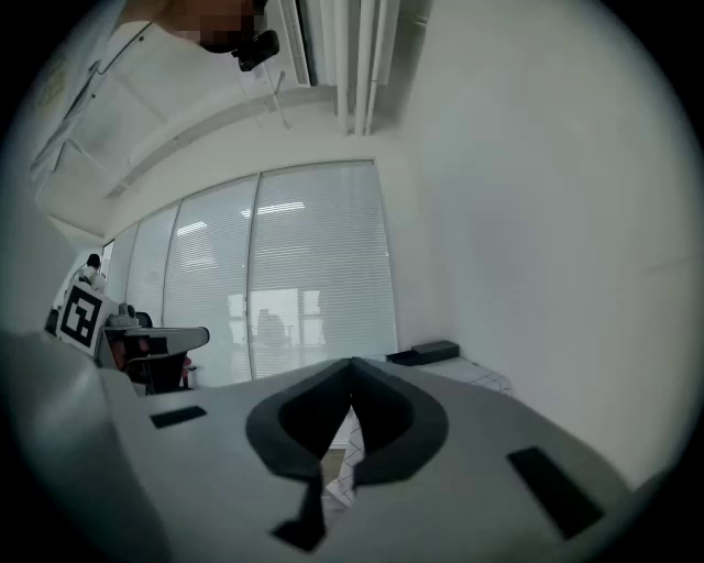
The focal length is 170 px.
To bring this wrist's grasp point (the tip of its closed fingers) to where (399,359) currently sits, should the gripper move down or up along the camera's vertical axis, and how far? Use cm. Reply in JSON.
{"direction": "down", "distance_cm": 41.2}

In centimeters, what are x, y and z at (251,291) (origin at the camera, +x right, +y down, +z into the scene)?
(-74.7, 8.8, 112.0)

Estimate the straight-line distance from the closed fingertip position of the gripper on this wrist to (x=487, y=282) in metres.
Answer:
0.779

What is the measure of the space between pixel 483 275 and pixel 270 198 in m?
1.577

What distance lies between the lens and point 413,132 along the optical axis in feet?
3.503

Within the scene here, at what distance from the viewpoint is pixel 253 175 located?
1.286m

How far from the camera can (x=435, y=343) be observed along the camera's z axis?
3.027 feet

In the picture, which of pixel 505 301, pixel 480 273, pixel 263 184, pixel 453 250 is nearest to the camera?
pixel 505 301

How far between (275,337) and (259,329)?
0.139 metres

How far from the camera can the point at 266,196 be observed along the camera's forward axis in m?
1.252

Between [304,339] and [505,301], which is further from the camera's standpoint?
[304,339]

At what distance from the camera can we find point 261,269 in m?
1.148

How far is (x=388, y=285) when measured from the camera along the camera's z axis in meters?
1.142

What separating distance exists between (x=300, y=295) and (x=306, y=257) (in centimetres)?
27.1

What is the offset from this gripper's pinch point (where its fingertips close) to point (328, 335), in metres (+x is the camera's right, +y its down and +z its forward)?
(-0.155, 0.325, 0.978)

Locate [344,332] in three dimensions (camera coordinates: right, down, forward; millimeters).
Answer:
(-51, 355, 1089)

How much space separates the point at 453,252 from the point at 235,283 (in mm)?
1496

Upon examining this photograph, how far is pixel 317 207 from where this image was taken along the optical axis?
1.235 m

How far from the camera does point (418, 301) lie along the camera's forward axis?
109.1 cm

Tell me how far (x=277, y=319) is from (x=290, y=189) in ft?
3.472

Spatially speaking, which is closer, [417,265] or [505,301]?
[505,301]

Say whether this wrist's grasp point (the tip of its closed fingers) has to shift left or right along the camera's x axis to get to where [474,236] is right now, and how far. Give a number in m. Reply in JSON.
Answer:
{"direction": "right", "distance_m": 0.580}

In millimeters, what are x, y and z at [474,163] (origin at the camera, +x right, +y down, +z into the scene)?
(558, -534, 564)

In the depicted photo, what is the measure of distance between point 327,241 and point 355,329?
0.657 metres

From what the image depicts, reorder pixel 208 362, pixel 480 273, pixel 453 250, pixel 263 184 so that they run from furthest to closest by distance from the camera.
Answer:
pixel 263 184 → pixel 208 362 → pixel 453 250 → pixel 480 273

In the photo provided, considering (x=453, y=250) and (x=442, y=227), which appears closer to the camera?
(x=453, y=250)

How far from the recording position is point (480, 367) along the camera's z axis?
1.971ft
